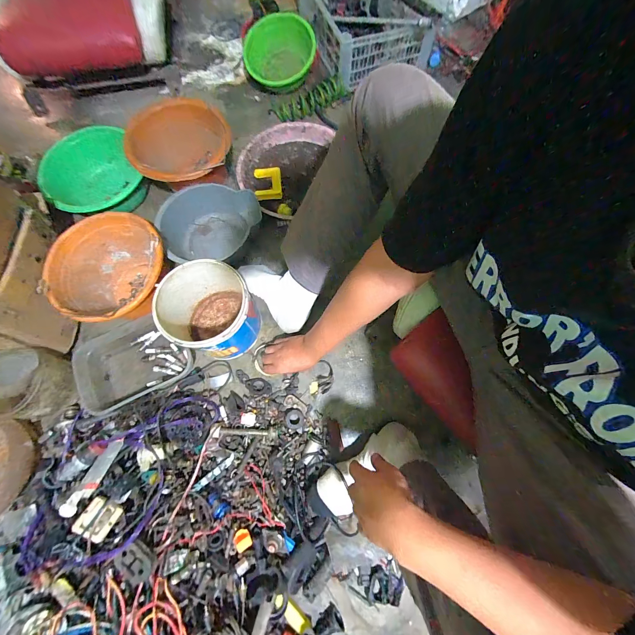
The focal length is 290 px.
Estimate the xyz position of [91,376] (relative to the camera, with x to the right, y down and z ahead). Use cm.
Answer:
(-52.2, 13.6, 65.9)

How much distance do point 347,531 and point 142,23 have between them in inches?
52.65

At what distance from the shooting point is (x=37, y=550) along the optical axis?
20.26 inches

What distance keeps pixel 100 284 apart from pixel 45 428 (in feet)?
1.119

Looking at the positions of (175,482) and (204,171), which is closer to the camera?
(175,482)

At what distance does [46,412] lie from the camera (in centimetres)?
61.2

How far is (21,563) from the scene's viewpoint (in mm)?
505

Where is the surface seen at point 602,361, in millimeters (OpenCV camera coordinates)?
(203, 32, 203)

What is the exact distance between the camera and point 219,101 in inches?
36.40

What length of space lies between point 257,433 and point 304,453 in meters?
0.113

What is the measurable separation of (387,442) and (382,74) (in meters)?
0.647

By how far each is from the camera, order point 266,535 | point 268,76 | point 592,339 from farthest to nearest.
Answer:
point 268,76, point 266,535, point 592,339

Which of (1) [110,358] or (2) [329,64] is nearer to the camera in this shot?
(1) [110,358]

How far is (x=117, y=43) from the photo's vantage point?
0.804 metres

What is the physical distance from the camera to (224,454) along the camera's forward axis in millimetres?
632

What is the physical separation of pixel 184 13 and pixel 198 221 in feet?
2.496

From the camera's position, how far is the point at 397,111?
1.422ft

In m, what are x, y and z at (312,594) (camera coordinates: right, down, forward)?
(-0.010, 0.542, 0.560)

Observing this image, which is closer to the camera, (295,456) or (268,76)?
(295,456)

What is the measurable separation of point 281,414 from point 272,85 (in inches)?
37.60

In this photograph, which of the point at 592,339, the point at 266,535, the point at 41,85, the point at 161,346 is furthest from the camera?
the point at 41,85

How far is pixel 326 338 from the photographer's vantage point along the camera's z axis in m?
0.542

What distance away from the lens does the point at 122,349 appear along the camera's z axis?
2.292 feet
